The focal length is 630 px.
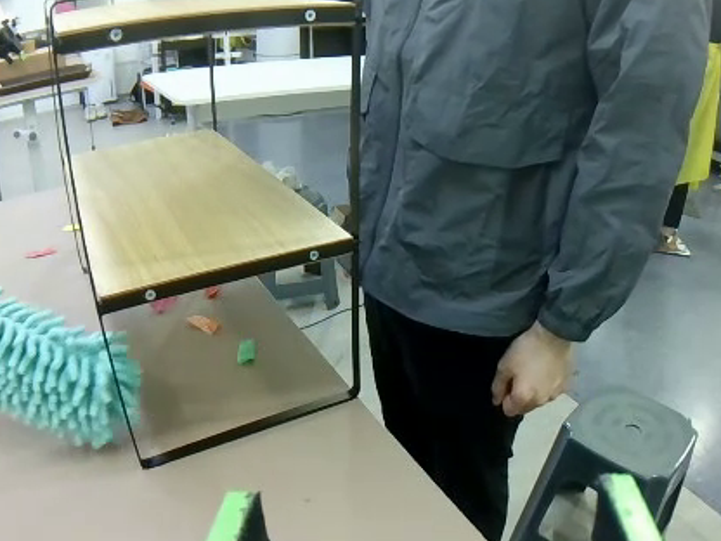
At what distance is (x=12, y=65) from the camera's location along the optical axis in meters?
2.099

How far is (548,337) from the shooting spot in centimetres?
63.3

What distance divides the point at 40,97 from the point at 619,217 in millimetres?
2160

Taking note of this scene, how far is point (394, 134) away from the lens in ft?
2.355

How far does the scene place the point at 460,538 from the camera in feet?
1.398

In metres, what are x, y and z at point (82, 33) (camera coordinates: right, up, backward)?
(-0.167, 0.143, -0.332)

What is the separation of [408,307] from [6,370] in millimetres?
454

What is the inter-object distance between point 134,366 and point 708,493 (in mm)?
1638

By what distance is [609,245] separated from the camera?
1.834 ft

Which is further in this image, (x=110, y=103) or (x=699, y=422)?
(x=110, y=103)

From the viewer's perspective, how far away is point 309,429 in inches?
21.04

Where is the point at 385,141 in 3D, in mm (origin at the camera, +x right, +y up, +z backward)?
(29, 154, -732)

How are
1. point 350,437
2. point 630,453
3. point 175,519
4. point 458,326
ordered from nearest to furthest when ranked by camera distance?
point 175,519 → point 350,437 → point 458,326 → point 630,453

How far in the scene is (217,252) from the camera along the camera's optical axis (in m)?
0.472

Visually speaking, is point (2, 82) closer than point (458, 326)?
No

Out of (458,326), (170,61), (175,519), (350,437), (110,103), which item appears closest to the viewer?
(175,519)

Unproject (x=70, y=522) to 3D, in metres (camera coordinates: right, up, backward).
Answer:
(-0.231, -0.192, -0.426)

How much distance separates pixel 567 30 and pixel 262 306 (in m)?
0.446

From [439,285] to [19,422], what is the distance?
471 millimetres

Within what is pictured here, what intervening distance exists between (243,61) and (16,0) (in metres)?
2.322

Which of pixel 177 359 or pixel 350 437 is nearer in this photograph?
pixel 350 437

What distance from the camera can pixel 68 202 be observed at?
1020 mm

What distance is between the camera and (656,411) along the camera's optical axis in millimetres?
1210
